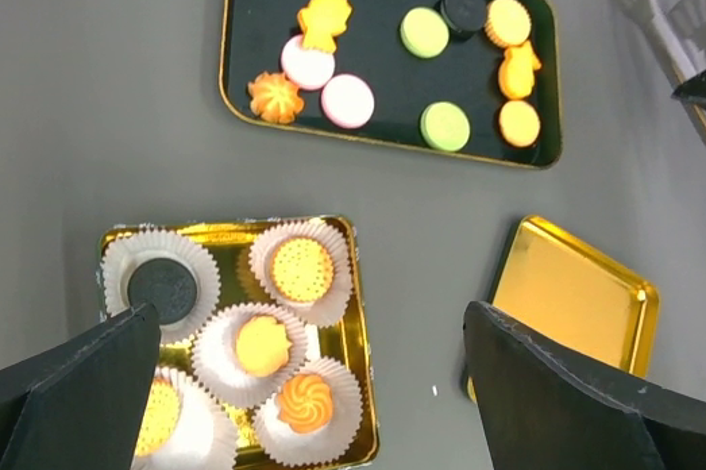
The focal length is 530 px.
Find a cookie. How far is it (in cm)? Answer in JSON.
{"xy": [304, 269], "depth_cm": 39.0}
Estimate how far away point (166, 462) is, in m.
0.34
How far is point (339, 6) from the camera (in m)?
0.43
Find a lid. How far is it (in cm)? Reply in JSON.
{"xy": [577, 308], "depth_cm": 48.2}
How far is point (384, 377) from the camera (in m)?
0.42
